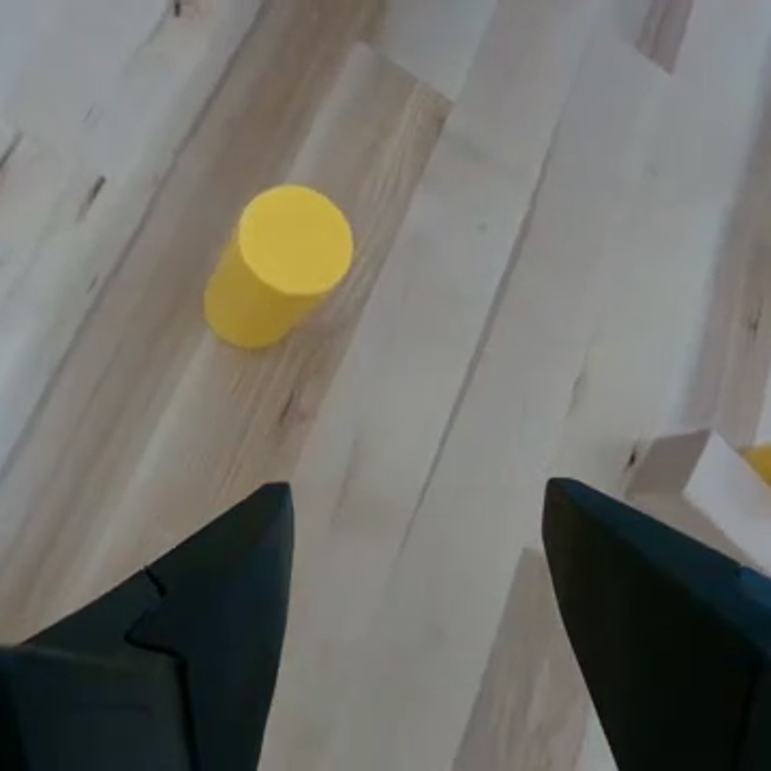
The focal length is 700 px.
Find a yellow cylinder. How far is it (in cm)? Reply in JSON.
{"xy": [288, 253], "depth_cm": 17.0}
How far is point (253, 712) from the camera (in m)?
0.082
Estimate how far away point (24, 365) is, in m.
0.201
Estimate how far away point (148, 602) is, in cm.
6.7
